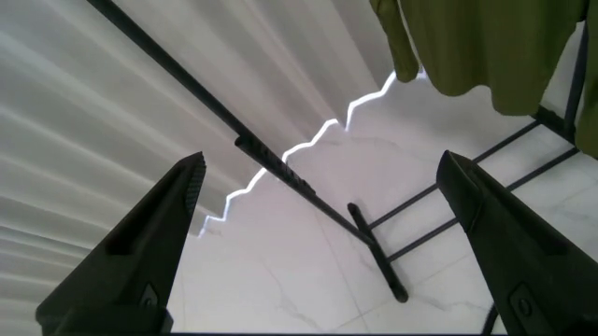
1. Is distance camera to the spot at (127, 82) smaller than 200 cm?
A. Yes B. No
A
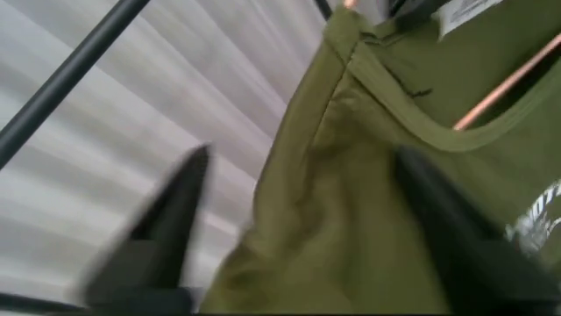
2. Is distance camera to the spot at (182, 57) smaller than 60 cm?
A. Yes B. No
B
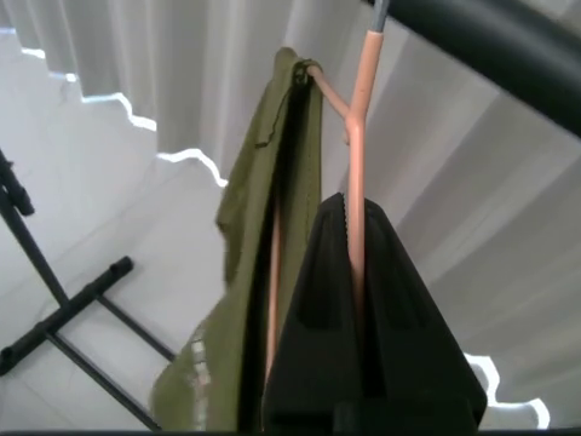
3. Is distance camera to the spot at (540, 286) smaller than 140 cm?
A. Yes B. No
A
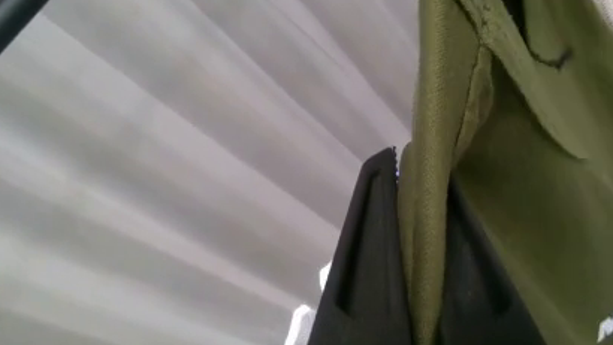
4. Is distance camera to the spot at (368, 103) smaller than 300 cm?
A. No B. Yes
B
